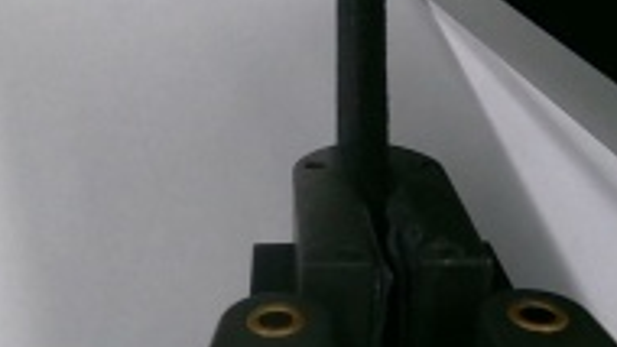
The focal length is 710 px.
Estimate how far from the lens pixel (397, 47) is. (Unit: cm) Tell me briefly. 20.9 cm or so.
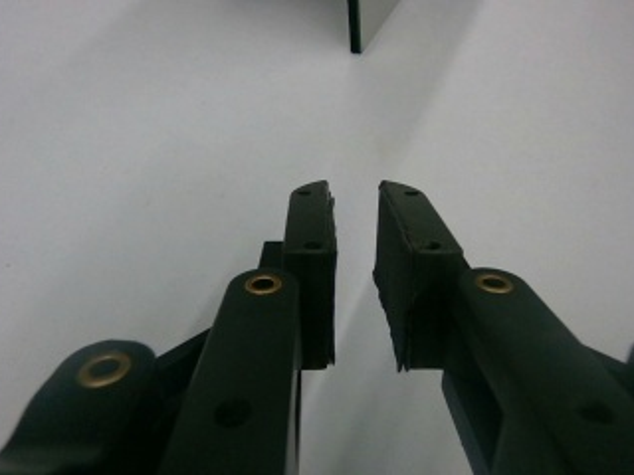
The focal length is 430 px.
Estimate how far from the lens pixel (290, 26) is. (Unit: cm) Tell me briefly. 20.0 cm or so.
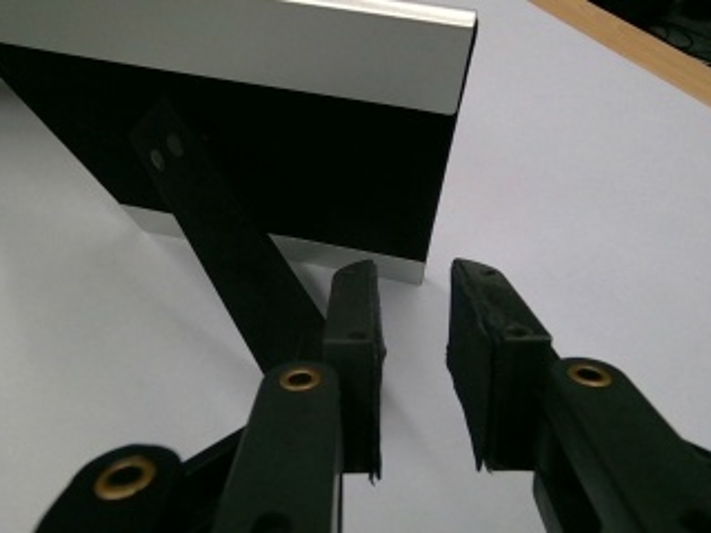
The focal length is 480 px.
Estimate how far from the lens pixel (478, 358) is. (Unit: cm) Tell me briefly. 8.2 cm or so.
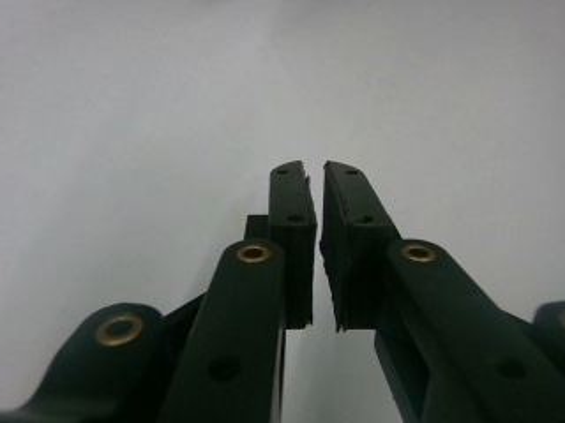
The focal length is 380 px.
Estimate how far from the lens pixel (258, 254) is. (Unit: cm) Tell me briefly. 7.7 cm or so.
